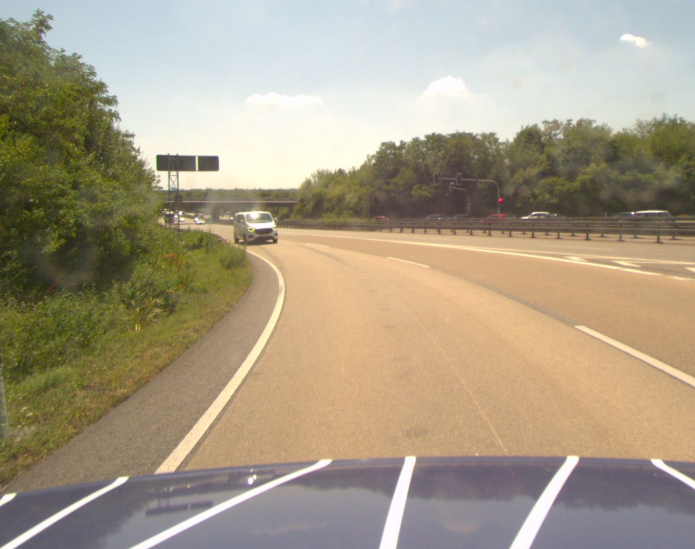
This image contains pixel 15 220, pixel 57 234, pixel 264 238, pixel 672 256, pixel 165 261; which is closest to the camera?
pixel 15 220

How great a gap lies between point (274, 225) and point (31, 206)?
20.6 m

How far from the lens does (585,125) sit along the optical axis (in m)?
71.7

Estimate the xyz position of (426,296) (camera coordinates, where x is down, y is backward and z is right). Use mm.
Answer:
(421, -9411, 1626)

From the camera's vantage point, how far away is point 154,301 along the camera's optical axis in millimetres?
10921

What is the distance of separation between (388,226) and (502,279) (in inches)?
1325

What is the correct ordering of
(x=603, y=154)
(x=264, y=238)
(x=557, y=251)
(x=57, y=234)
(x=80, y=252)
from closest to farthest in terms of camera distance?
(x=57, y=234) → (x=80, y=252) → (x=557, y=251) → (x=264, y=238) → (x=603, y=154)

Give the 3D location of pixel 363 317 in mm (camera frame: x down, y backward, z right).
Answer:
(690, -8163, 362)

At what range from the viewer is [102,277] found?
12482mm

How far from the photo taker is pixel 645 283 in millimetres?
8975

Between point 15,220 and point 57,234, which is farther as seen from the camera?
point 57,234

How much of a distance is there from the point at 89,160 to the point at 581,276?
12880mm

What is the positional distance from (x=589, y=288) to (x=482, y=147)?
232 feet

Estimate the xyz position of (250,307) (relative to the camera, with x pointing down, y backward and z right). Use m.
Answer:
(0.61, -10.17, -1.84)

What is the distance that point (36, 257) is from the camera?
945cm

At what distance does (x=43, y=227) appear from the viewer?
403 inches

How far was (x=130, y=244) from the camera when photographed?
14268 millimetres

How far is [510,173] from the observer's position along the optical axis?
73742 millimetres

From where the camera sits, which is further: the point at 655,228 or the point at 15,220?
the point at 655,228

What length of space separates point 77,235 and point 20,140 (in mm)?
2338

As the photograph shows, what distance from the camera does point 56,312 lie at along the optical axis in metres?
8.82

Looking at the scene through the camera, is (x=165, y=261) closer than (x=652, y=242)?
Yes

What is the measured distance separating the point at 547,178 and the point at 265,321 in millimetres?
71565
